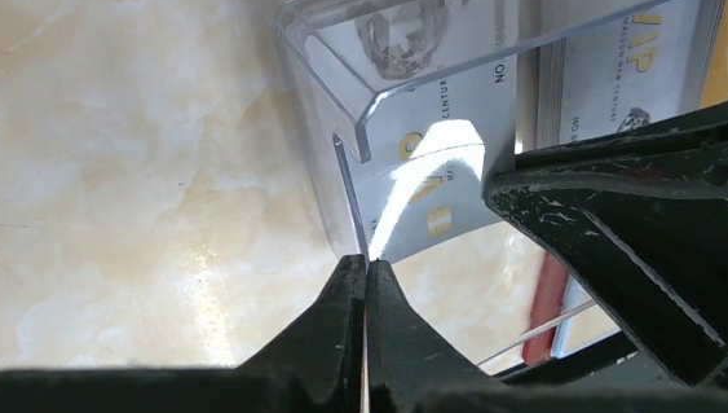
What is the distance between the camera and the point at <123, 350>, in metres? 0.186 metres
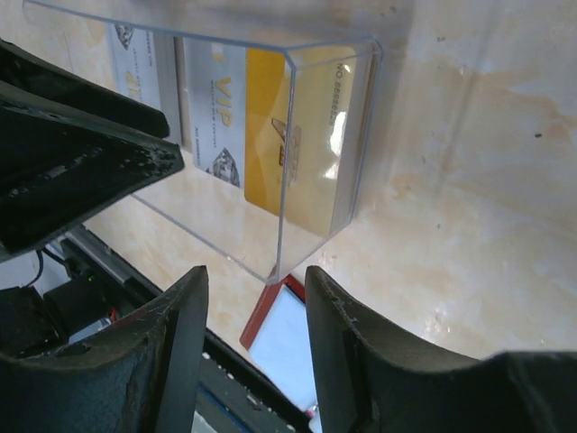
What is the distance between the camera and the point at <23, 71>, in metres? 0.161 metres
